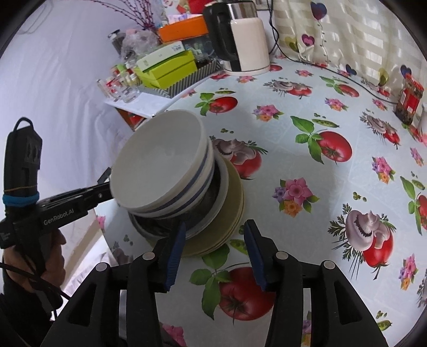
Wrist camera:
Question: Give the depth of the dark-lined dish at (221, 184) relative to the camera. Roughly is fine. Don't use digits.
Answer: six inches

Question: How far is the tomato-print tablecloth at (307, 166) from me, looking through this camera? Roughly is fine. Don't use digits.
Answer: eight inches

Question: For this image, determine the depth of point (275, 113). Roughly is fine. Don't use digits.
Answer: eleven inches

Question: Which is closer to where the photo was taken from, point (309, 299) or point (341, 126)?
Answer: point (309, 299)

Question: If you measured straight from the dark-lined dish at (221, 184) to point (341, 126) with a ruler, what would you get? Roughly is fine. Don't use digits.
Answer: ten inches

